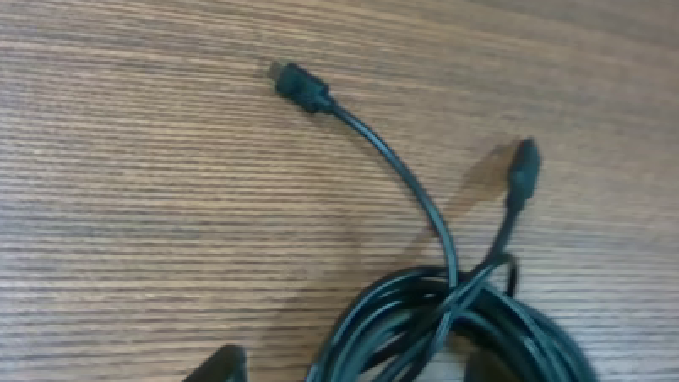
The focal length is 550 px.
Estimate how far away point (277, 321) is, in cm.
15.8
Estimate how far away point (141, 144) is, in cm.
16.1
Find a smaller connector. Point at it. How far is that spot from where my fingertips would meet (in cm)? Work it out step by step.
Where the fingertips would meet: pixel (356, 376), depth ≈ 9.5 cm
Smaller connector: pixel (299, 85), depth ≈ 17.8 cm
Ahead = object depth - fingertip depth = 17.8 - 9.5 = 8.3 cm
Right of the fingertips ≈ -1.9 cm
Down from the fingertips ≈ -6.5 cm
Total distance = √(ahead² + right² + down²) = √(8.3² + (-1.9)² + (-6.5)²) = 10.7 cm
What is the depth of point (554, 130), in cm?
22.0
